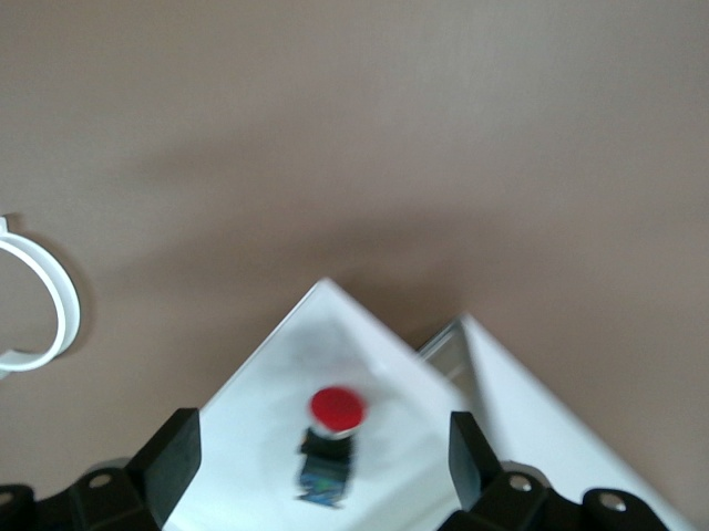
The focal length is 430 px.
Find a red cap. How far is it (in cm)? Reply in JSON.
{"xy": [338, 408], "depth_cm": 29.2}
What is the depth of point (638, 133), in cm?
36.4
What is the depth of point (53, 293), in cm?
45.8
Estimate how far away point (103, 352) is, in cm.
49.1
